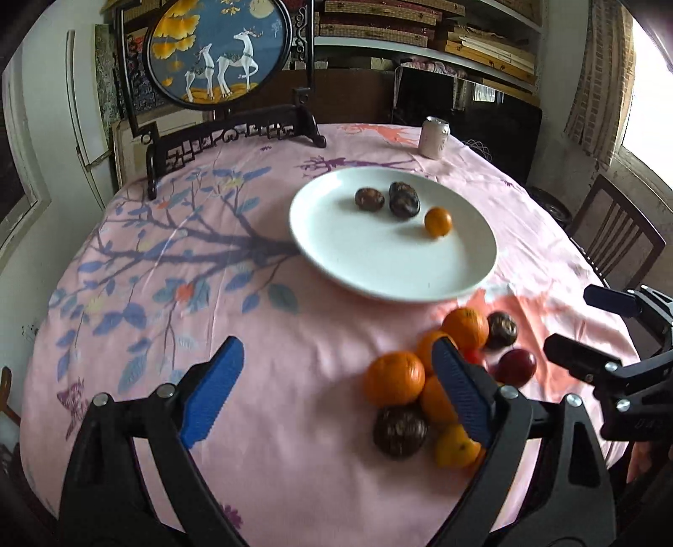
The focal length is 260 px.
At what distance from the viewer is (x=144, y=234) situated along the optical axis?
0.312 meters

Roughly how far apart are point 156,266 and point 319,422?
0.263m

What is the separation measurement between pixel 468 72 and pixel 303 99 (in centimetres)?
122.4

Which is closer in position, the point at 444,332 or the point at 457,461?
the point at 457,461

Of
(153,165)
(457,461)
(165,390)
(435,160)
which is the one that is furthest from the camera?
(435,160)

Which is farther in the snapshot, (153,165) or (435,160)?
(435,160)

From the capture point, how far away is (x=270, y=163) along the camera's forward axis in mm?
452

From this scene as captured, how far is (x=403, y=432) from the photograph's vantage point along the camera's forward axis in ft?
0.476

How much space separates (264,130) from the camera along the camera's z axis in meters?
0.511

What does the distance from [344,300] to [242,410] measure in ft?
0.449

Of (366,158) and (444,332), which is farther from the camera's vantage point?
(366,158)

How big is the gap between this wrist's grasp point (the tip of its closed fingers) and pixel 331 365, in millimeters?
85

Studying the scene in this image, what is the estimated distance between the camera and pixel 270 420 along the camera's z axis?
16.5cm

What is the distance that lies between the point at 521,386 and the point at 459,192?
1.126ft

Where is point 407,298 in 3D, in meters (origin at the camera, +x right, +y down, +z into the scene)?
(0.059, 0.026, 0.208)

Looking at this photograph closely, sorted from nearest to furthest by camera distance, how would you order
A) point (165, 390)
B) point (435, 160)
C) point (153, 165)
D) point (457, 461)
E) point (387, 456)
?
point (165, 390) < point (457, 461) < point (387, 456) < point (153, 165) < point (435, 160)

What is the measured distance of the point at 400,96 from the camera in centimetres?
97.9

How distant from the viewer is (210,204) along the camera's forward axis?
1.176 feet

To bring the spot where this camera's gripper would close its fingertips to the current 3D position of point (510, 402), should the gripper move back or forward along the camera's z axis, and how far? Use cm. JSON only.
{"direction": "back", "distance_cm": 7.1}

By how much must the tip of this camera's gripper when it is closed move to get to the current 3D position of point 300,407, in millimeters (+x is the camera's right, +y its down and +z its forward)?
(-27, 72, 45)

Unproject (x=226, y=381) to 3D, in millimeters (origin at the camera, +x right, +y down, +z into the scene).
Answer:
(-45, 47, 92)

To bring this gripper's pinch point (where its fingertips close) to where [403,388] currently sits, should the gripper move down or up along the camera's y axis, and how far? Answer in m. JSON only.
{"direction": "down", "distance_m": 0.048}

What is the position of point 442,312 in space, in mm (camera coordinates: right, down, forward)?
(105, 45, 240)

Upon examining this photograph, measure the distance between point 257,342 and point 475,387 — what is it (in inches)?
7.21

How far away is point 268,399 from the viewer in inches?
6.97

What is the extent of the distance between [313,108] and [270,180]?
881mm

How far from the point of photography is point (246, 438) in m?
0.153
